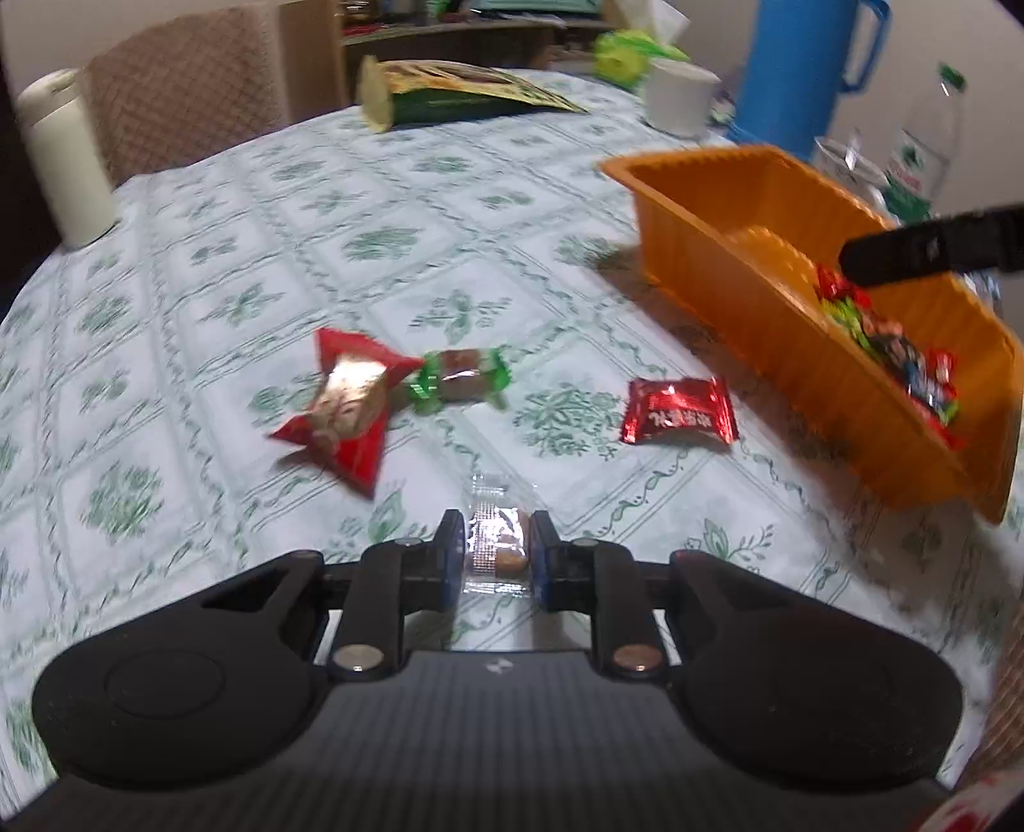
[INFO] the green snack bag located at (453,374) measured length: 4 centimeters
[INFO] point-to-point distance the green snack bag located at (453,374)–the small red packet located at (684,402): 10 centimeters
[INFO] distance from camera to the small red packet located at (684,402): 20 centimeters
